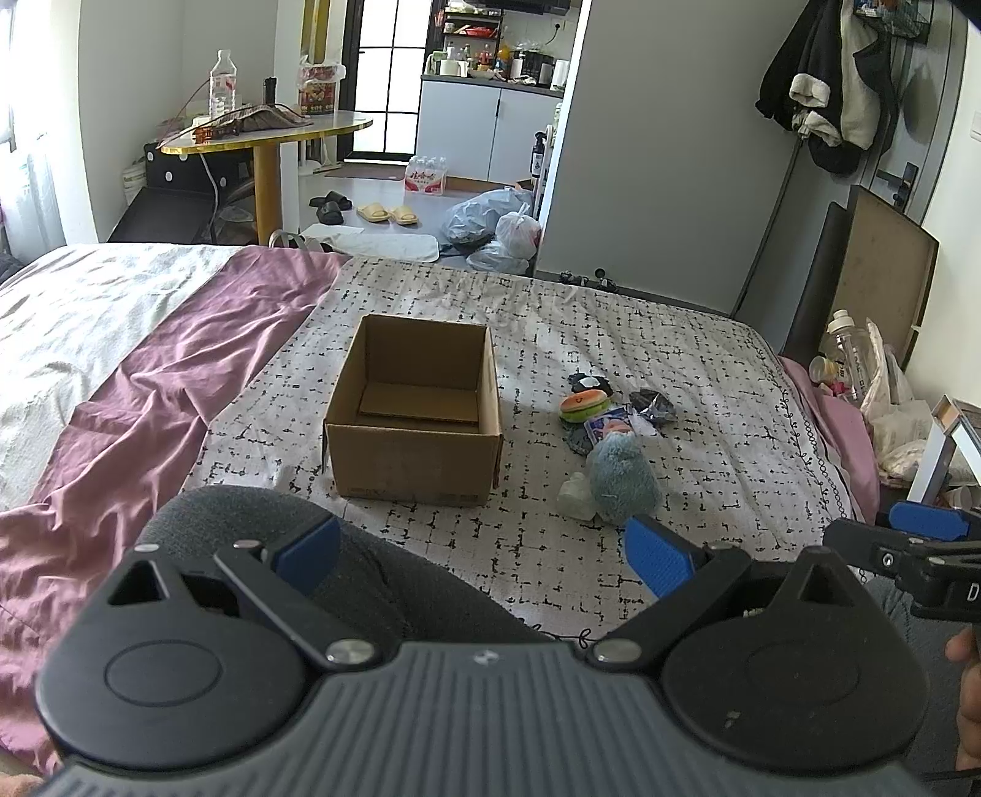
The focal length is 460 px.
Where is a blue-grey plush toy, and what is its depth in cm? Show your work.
Position in the image: (621, 480)
Opposite edges: (591, 490), (651, 467)
Span in the image = √((651 - 591)² + (490 - 467)²) = 64 px
Actual span ≈ 6.1 cm
Distance from the camera = focal length × actual span / span in the image = 460 × 6.1 / 64 = 43.8 cm
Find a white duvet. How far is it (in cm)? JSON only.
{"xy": [117, 308], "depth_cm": 62.6}
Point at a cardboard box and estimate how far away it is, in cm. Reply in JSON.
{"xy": [414, 413], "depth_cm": 51.5}
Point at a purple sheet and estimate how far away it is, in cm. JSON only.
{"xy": [127, 449], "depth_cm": 39.7}
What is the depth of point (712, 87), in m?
1.14
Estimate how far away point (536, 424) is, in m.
0.54
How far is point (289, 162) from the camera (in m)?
1.59
